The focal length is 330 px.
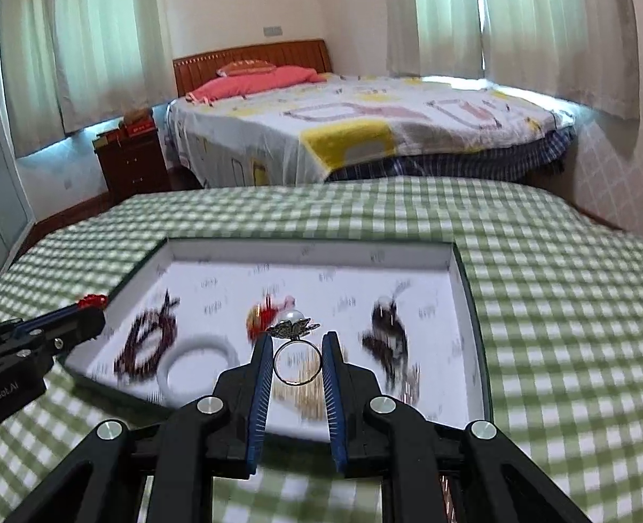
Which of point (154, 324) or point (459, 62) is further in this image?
point (459, 62)

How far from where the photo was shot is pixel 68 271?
0.392 meters

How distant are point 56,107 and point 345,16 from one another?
92.07 inches

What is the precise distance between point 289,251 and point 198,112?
137.1 cm

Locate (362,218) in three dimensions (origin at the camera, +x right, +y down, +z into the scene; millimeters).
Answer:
(52, -55, 417)

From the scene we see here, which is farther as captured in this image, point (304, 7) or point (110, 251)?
point (304, 7)

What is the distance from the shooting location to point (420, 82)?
1657 millimetres

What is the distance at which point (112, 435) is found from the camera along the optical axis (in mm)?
58

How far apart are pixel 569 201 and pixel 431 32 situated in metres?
1.213

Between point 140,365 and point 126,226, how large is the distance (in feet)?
1.146

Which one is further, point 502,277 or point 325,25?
point 325,25

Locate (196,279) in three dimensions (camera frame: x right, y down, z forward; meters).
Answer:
(-0.138, 0.020, 0.347)

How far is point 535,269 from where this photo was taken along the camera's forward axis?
312mm

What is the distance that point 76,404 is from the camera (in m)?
0.205

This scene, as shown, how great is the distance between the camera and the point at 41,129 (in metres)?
1.550

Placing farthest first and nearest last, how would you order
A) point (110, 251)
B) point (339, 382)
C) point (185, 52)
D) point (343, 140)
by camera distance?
1. point (185, 52)
2. point (343, 140)
3. point (110, 251)
4. point (339, 382)

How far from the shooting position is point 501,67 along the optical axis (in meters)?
1.301

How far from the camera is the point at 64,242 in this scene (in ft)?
1.579

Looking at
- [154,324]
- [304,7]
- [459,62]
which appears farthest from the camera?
[304,7]

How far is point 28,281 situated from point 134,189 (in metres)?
1.838

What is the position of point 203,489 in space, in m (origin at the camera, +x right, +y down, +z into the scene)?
(-0.023, 0.046, 0.052)

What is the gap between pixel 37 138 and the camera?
1562 millimetres

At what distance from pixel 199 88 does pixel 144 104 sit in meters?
0.431
